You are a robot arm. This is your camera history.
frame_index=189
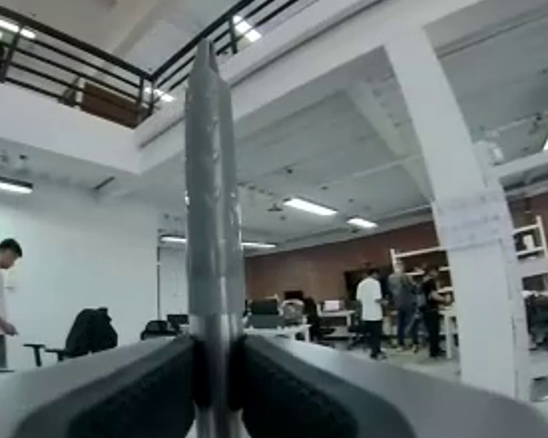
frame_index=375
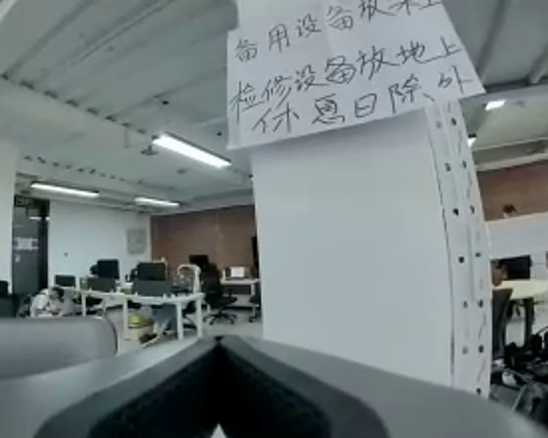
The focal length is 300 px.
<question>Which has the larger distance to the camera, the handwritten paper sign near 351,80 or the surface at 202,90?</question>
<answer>the surface at 202,90</answer>
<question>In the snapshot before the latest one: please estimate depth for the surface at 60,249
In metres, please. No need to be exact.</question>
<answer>about 2.9 meters</answer>
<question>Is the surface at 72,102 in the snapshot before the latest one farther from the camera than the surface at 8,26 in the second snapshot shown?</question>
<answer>yes</answer>
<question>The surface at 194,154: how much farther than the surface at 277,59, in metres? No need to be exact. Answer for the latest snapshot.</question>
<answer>about 2.5 meters</answer>
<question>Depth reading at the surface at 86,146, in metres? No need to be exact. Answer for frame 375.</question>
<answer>about 3.2 meters</answer>
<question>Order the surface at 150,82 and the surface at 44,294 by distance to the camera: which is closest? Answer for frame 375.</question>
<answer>the surface at 150,82</answer>
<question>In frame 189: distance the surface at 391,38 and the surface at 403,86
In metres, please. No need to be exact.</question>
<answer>about 0.3 meters</answer>
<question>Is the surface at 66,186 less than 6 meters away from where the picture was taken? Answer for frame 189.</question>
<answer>yes</answer>
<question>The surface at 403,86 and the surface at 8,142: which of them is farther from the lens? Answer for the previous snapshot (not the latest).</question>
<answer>the surface at 8,142</answer>
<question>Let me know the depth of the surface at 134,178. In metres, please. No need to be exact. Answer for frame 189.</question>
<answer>about 2.6 meters</answer>
